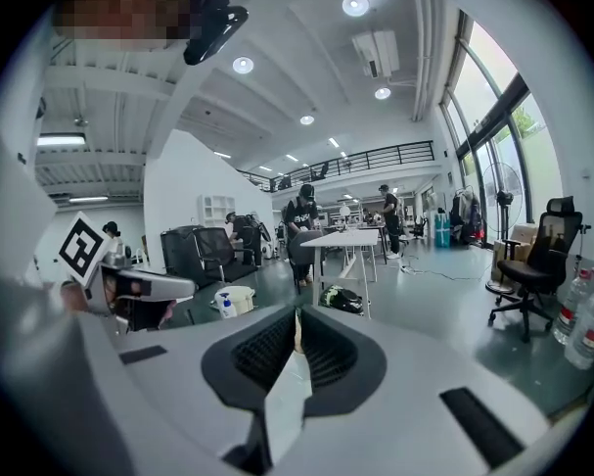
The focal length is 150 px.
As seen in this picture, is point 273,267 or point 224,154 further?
point 224,154

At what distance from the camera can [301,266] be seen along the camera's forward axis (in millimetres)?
2198

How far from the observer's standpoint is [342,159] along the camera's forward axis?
18.933 feet

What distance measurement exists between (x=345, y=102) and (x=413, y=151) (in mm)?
3217

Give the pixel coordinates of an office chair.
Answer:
(540, 262)

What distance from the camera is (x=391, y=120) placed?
4115 mm

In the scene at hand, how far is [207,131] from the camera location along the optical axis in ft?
18.129

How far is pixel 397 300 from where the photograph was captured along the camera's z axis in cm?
132.8

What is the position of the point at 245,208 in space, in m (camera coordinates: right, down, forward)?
(-1.628, -0.932, 4.448)

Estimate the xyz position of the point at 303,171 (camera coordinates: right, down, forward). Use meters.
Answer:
(0.331, -3.336, 7.045)

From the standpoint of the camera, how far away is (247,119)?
5285mm

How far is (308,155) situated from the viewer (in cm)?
699.9

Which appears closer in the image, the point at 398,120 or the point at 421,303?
the point at 421,303

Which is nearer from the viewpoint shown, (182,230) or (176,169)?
(182,230)

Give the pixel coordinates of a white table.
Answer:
(349, 240)

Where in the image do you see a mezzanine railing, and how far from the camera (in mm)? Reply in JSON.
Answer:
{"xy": [352, 161], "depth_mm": 5599}

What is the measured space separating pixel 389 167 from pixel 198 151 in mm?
6119

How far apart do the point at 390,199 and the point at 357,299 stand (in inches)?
88.62

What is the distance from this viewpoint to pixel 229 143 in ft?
22.056

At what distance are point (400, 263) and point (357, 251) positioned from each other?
2017 millimetres
